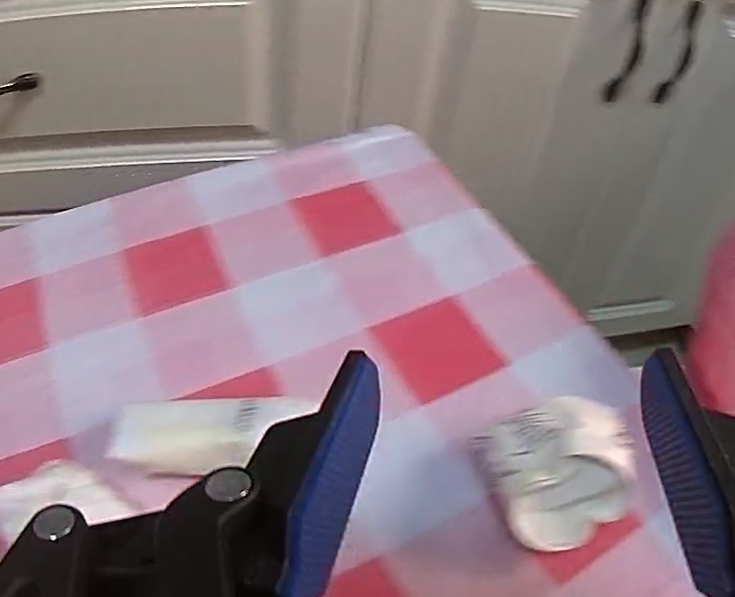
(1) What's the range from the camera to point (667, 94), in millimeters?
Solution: ~600 millimeters
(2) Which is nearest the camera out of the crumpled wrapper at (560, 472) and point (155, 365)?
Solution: the crumpled wrapper at (560, 472)
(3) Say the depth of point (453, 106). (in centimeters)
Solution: ~58.4 centimeters
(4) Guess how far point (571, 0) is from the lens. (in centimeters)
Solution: ~50.3 centimeters
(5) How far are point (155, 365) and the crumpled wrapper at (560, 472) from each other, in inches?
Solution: ~8.1 inches
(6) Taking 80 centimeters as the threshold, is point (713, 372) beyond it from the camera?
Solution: no
